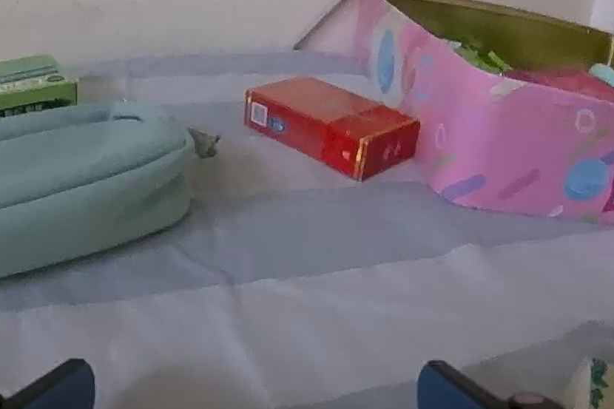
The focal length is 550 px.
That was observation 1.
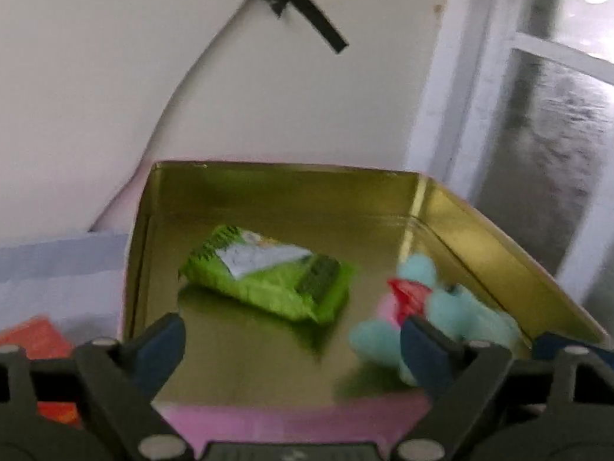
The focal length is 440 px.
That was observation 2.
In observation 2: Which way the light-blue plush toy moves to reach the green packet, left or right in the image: left.
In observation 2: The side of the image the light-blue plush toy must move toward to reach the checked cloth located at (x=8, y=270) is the left.
